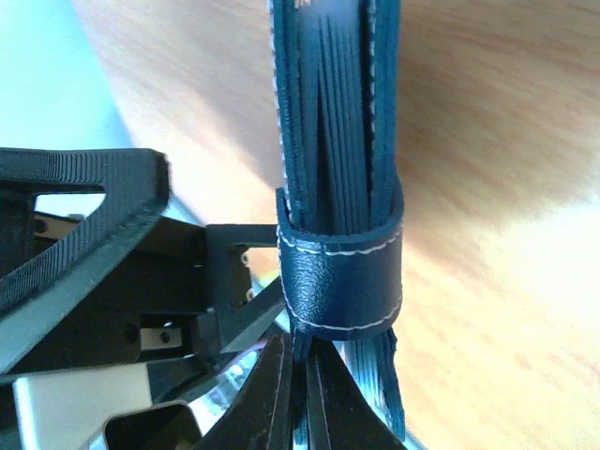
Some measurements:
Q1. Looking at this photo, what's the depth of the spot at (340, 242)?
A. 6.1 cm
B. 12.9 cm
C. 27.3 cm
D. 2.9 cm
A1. A

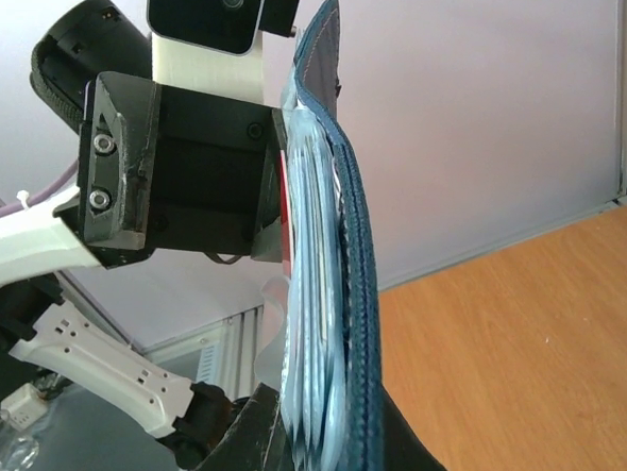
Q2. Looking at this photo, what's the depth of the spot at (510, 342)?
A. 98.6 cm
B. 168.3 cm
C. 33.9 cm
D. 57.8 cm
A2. D

